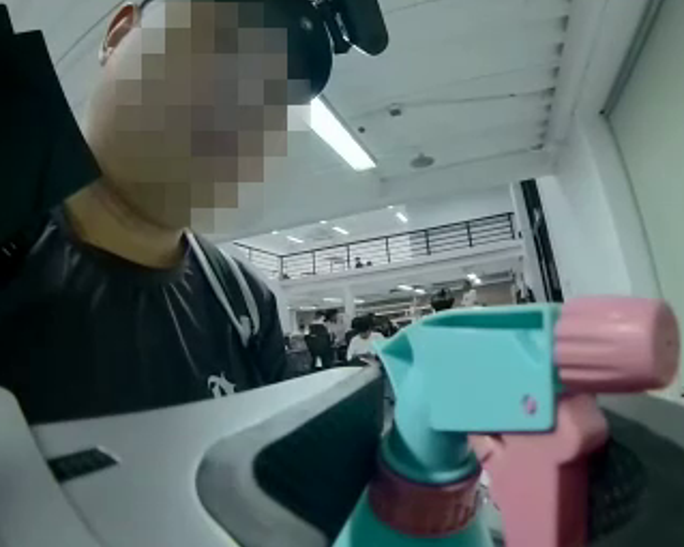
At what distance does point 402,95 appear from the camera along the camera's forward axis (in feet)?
7.00

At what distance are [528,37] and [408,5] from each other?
823mm

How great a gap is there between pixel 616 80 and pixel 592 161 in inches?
24.46

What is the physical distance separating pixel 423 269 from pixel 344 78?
2.96 meters

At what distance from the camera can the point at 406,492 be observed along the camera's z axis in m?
0.08

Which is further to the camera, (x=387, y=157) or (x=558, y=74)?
(x=387, y=157)

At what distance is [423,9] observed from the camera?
136.9cm

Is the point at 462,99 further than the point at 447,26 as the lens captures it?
Yes

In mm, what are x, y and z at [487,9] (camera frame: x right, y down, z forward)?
(724, -1470, 1290)

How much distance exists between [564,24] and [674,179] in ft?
3.88

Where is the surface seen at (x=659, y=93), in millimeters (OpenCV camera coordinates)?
(1578, -894, 944)

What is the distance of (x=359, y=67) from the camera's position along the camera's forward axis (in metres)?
1.87

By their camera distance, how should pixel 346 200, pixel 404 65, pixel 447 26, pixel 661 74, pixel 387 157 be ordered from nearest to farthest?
pixel 661 74 < pixel 447 26 < pixel 404 65 < pixel 387 157 < pixel 346 200

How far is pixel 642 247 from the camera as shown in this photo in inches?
59.89

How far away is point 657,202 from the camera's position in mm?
1280

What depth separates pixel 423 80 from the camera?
1.95 m

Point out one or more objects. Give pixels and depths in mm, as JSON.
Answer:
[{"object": "ribbed pink collar", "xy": [427, 500], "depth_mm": 79}]

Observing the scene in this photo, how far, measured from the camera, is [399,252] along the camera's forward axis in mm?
4523
